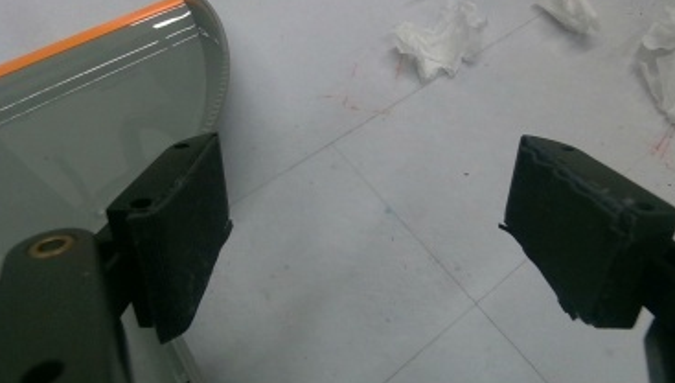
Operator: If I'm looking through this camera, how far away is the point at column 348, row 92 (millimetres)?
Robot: 203 millimetres
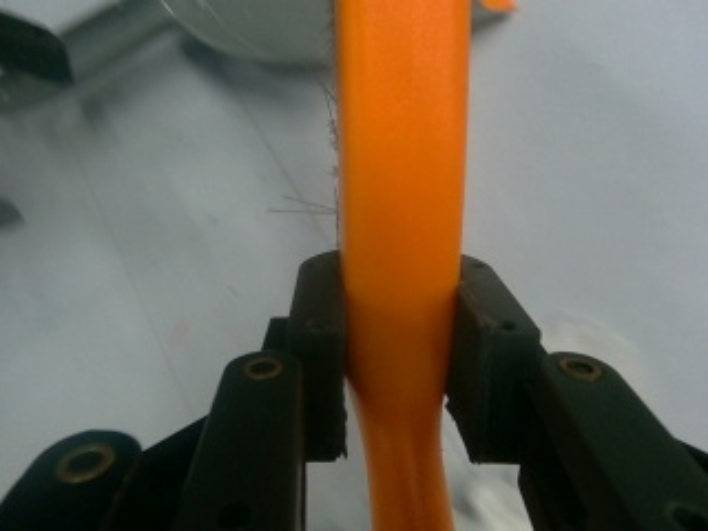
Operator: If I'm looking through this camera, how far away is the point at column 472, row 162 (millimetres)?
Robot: 221 millimetres
